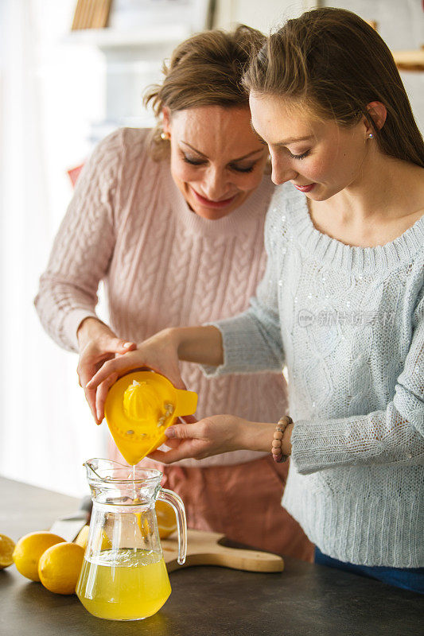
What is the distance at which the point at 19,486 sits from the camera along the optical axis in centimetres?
168

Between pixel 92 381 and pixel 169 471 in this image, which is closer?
pixel 92 381

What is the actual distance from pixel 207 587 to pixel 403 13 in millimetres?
1704

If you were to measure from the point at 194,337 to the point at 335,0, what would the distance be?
4.45 ft

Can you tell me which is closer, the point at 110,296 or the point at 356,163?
the point at 356,163

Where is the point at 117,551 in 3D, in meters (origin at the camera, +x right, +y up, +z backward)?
(-0.13, -0.32, -1.01)

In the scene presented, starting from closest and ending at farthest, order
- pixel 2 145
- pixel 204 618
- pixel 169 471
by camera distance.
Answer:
1. pixel 204 618
2. pixel 169 471
3. pixel 2 145

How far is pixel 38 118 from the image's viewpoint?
10.4 feet

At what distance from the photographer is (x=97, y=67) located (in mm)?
2994

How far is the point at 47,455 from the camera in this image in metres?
3.24

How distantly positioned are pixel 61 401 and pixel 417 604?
228 centimetres

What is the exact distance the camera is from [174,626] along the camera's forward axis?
1.02 m

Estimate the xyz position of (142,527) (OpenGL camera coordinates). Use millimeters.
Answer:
(-97, -294, -1034)

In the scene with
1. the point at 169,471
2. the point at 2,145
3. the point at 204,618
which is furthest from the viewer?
the point at 2,145

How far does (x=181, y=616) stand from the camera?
1061 mm

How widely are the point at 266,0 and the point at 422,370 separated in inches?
69.5

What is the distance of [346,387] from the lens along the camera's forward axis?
4.05ft

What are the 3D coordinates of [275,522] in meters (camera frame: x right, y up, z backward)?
(0.15, -0.47, -1.70)

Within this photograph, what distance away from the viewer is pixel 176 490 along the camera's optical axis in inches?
65.1

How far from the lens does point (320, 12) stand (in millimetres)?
1108

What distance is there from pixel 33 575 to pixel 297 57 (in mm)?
881

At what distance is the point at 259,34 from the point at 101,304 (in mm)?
1791
